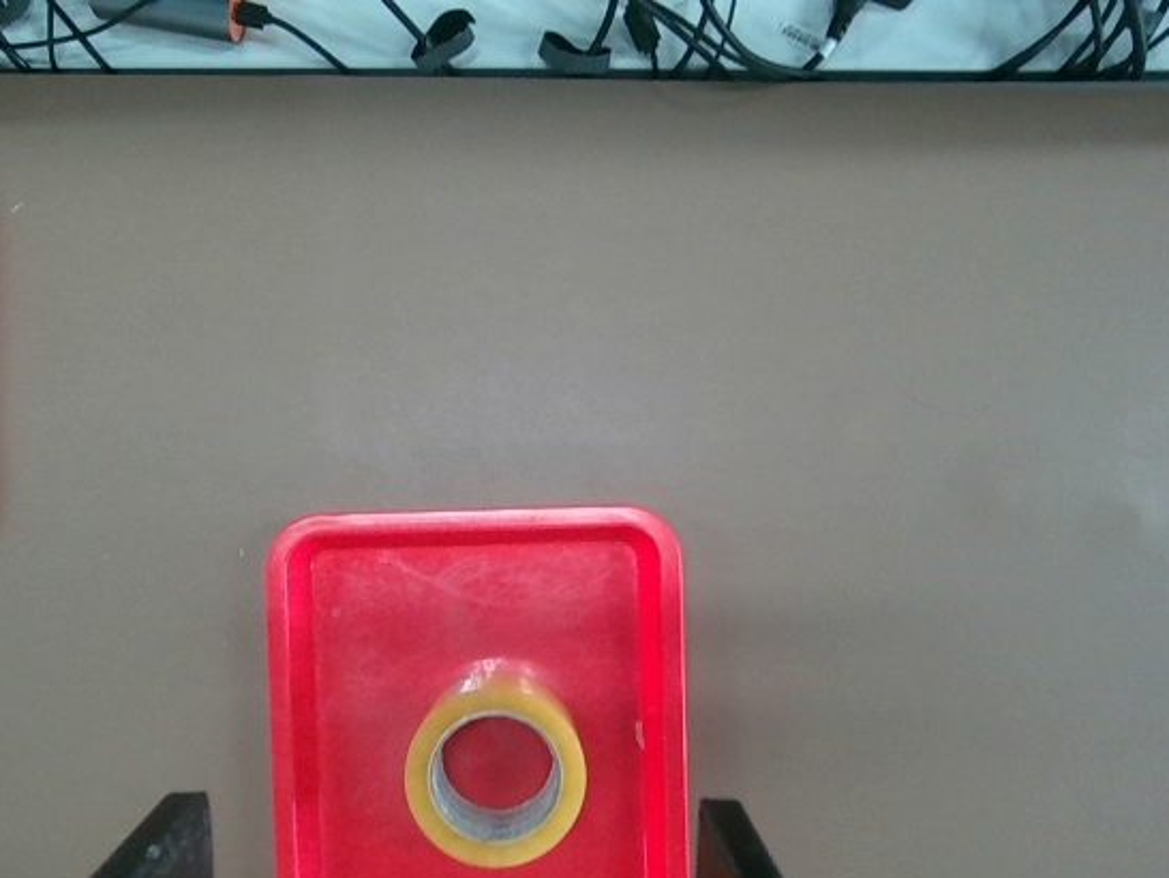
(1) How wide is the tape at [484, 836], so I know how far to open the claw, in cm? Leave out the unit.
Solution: 11.6
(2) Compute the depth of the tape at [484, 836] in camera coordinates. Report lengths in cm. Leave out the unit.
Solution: 51.4
